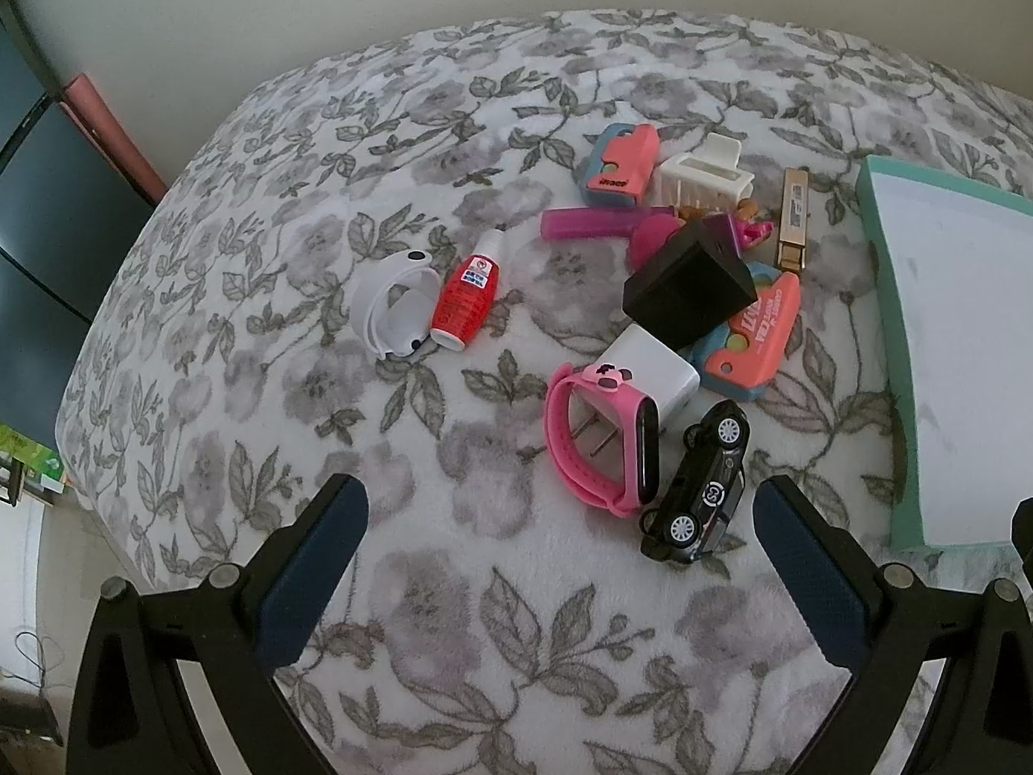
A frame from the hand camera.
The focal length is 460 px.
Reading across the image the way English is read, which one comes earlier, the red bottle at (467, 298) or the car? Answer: the red bottle
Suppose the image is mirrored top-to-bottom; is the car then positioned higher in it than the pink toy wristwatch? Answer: yes
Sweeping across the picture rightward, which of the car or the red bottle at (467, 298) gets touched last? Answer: the car
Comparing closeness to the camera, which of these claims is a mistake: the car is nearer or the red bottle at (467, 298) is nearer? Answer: the red bottle is nearer
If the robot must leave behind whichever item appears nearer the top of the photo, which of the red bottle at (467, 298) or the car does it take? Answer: the car
